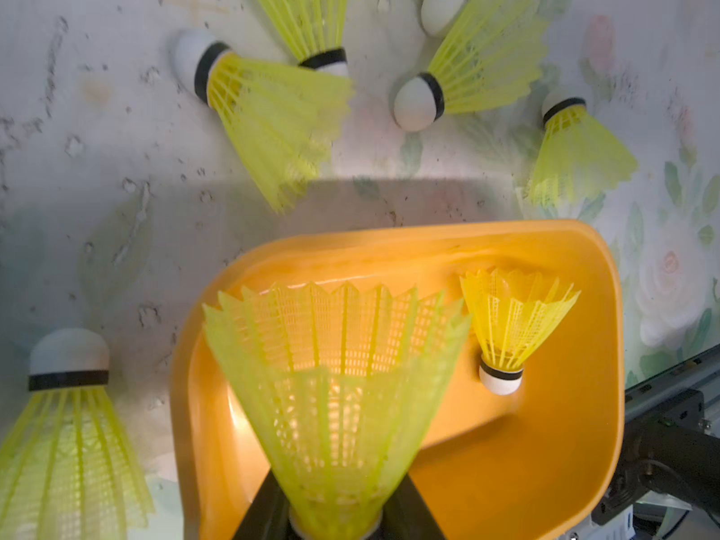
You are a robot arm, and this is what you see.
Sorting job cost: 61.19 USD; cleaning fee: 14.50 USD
[request] depth of the stray shuttlecock near x=67, y=421
A rough figure will do. Answer in a sentence.
[reply] Seen from the camera, the stray shuttlecock near x=67, y=421 lies at a depth of 0.10 m.
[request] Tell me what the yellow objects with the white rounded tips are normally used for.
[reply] Playing badminton
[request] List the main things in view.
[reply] Shuttlecocks, orange bin, floral-patterned surface, black gripper
[request] Estimate the distance from the camera to the orange storage box near x=427, y=236. A rough figure will do. Answer in a sentence.
[reply] The orange storage box near x=427, y=236 appears at a camera distance of 0.13 m.
[request] Give the depth of point x=371, y=98 relative to the camera. A rough figure will do. Answer in a sentence.
[reply] From the viewpoint of this photo, point x=371, y=98 is 0.20 m away.
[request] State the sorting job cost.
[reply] The sorting job cost is 61.19 USD.
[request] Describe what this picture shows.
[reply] A gripper holds a yellow shuttlecock above an orange bin with another shuttlecock inside, while more lie around it on a worn floral surface.
